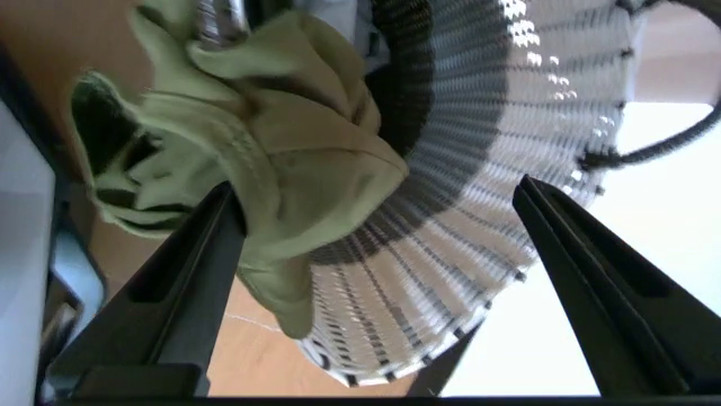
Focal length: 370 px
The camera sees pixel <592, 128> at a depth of 32.8 cm.
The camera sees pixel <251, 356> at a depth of 72.9 cm.
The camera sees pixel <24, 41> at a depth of 47.2 cm.
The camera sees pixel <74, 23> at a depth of 48.6 cm.
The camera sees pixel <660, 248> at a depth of 68.5 cm.
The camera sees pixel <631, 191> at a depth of 75.0 cm.
